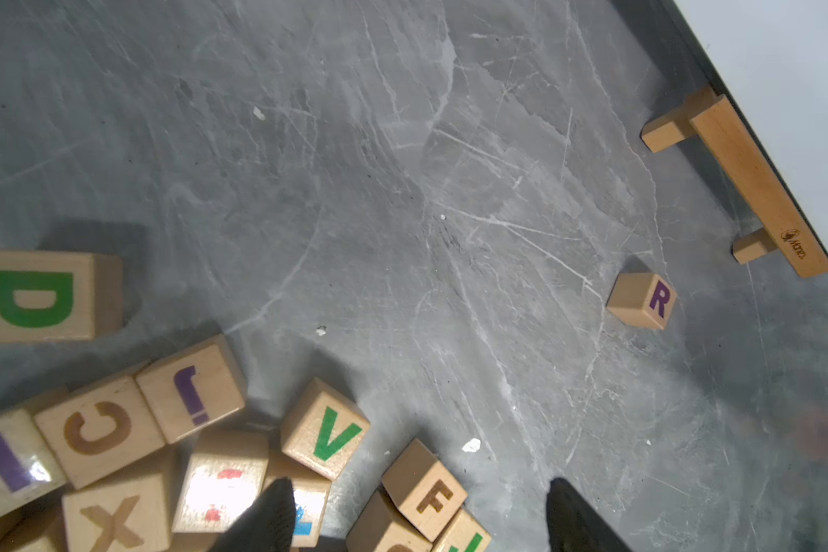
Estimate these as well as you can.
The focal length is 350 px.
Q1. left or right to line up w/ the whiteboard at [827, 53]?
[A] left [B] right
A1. [B]

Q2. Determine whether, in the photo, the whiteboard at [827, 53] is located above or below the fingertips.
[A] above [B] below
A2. [A]

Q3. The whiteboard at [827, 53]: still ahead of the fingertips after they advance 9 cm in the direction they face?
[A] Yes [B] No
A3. [A]

